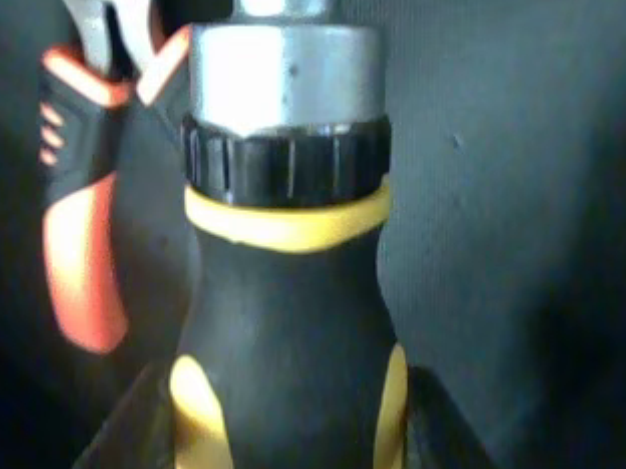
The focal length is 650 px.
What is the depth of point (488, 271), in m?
0.146
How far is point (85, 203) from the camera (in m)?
0.134
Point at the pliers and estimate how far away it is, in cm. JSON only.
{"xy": [89, 83], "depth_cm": 12.9}
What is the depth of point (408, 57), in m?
0.136
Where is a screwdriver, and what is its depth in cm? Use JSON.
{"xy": [289, 371], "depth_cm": 6.9}
